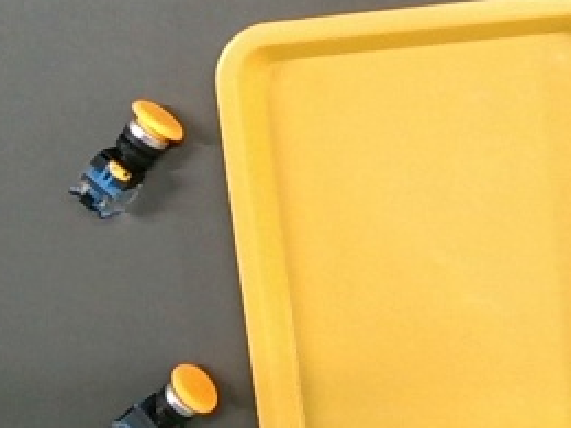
How far does the yellow tray at (444, 255) lie from the point of view of this shot, in cm?
57.6

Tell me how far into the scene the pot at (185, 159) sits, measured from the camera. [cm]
Not in the image.

